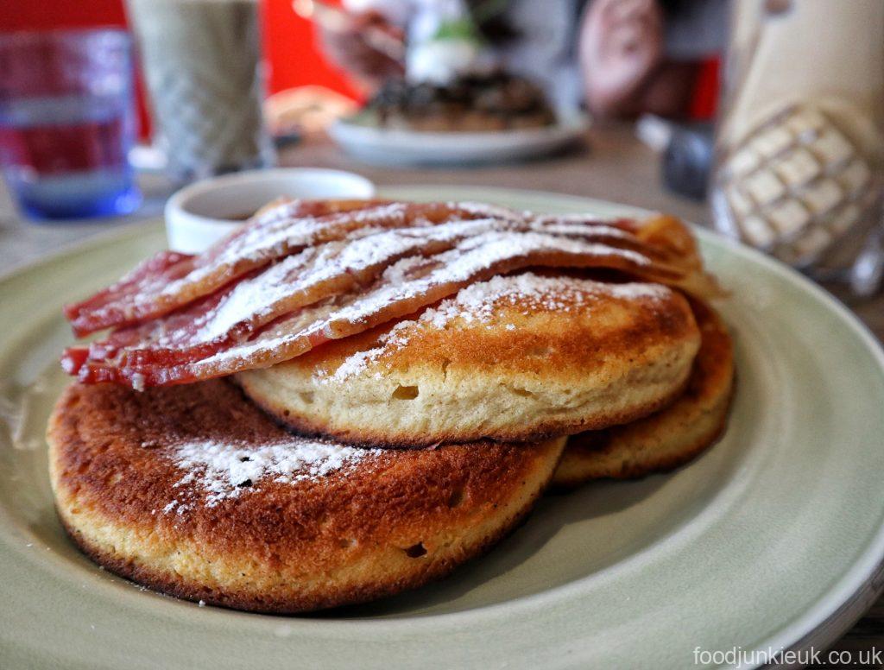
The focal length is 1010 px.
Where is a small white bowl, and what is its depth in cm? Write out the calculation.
Position in the image: (246, 198)
Edge pixels: (167, 223), (366, 179)
Size in the image = √((366 - 167)² + (223 - 179)²) = 204 px
Real size ≈ 7.3 cm
Depth = focal length × real size / size in the image = 1010 × 7.3 / 204 = 36.1 cm
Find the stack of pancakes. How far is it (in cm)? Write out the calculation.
Position in the image: (377, 410)
Edge pixels: (53, 479), (728, 336)
Size in the image = √((728 - 53)² + (479 - 336)²) = 690 px
Real size ≈ 15.1 cm
Depth = focal length × real size / size in the image = 1010 × 15.1 / 690 = 22.1 cm
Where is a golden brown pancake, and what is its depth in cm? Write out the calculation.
Position in the image: (270, 501)
Edge pixels: (51, 477), (514, 522)
Size in the image = √((514 - 51)² + (522 - 477)²) = 465 px
Real size ≈ 9.6 cm
Depth = focal length × real size / size in the image = 1010 × 9.6 / 465 = 20.9 cm
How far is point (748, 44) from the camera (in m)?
0.349
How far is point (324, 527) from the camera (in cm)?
20.3
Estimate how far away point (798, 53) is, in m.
0.332
